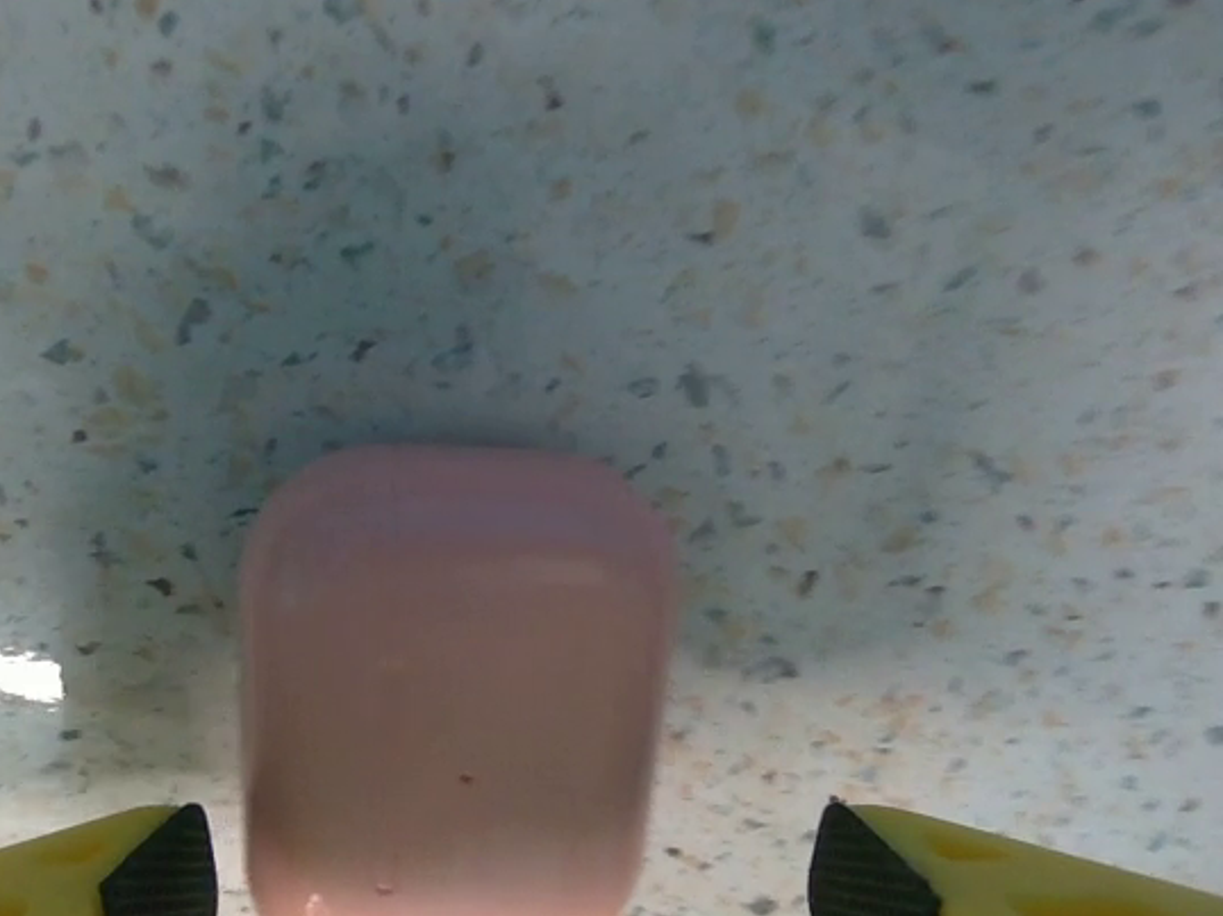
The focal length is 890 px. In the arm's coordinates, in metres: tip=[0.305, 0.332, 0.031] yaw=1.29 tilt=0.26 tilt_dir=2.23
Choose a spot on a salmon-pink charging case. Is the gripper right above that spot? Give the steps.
Salmon-pink charging case: pixel (458, 612)
Spot straight below the gripper: (512, 851)
Error right in the image ~ -0.005 m
Error up in the image ~ 0.028 m
Image right, in the arm's axes = (cos(yaw), sin(yaw)) = (cos(1.29), sin(1.29)) = (0.277, 0.961)
Image up, in the arm's axes = (-sin(yaw), cos(yaw)) = (-0.961, 0.277)
Move = error right * image right + error up * image up = -0.005 * (0.277, 0.961) + 0.028 * (-0.961, 0.277) = (-0.028, 0.003) m
Goal = tip + move = (0.305, 0.332) + (-0.028, 0.003) = (0.277, 0.335) m
Length of the move = sqrt((-0.028)**2 + 0.003**2) = 0.028 m
Lined up (within 0.02 m)? 0.028 >= 0.02, so no
